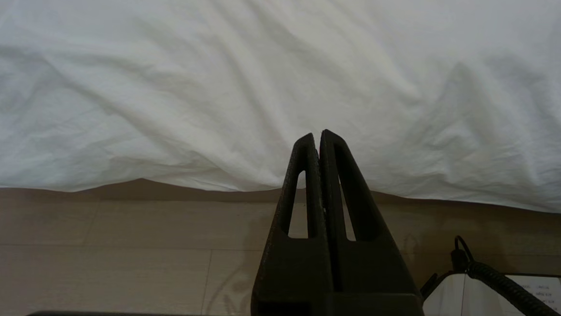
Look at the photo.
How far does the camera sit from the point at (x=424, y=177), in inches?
15.8 inches

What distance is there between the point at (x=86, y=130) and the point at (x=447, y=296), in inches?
21.7 inches

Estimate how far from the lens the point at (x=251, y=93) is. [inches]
14.0 inches

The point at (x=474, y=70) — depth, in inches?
12.6 inches

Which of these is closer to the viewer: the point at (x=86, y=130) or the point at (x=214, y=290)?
The point at (x=86, y=130)

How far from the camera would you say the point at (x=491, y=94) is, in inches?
13.0 inches

